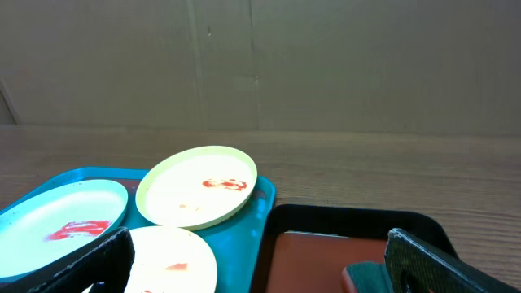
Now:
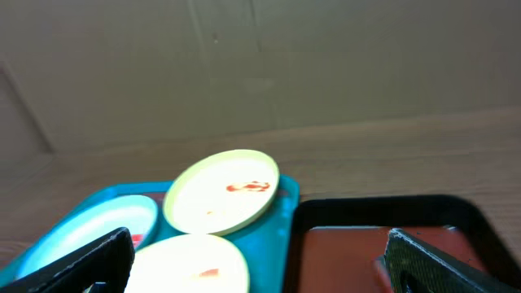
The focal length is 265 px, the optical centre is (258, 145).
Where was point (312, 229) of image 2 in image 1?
[284, 233]
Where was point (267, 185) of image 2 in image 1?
[244, 184]
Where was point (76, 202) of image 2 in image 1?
[40, 180]
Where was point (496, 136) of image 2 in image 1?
[462, 163]
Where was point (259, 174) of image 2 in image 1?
[237, 173]
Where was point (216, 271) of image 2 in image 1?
[185, 266]
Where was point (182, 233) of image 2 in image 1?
[153, 224]
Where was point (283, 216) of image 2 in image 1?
[257, 217]
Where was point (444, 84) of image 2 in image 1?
[422, 108]
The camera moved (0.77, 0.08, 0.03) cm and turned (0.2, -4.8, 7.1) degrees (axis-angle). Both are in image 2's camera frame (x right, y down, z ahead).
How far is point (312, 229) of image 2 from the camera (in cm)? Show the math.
In image 1: (284, 233)
Lens distortion: small
With the camera's turn undone = (284, 233) rotated by (-0.2, 4.8, -7.1) degrees = (318, 230)
Disparity in x = 318 - 312 = 6 px, too small to triangulate
Depth ≈ 32.8 cm
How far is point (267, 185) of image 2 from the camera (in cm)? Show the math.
In image 1: (244, 184)
Lens distortion: small
With the camera's turn undone = (244, 184) rotated by (-0.2, 4.8, -7.1) degrees = (271, 185)
Disparity in x = 271 - 267 = 4 px, too small to triangulate
Depth ≈ 41.5 cm
